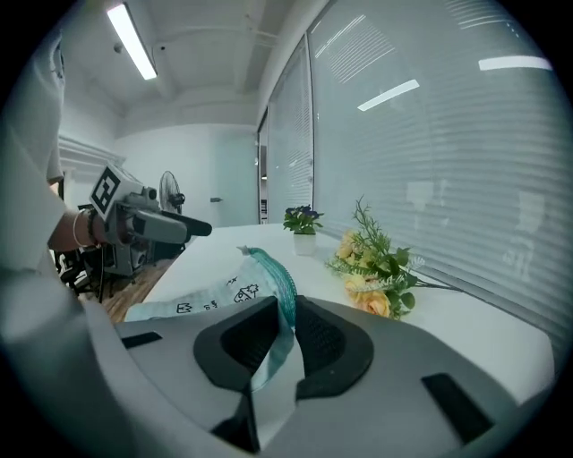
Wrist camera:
Depth estimate for point (296, 264), please. I need it in mm.
Answer: 350 mm
what is distance of point (226, 228) to the camera
I need it in mm.
Answer: 808 mm
Distance of point (260, 135) from the lens, in mm?
Answer: 2272 mm
What depth does the camera see point (389, 239) at, in mm?
Answer: 362 mm
How far from the camera would you say point (345, 183) is, in mm?
Answer: 516 mm
For this image, determine the depth of point (189, 201). I need it in mm.
Answer: 2090 mm
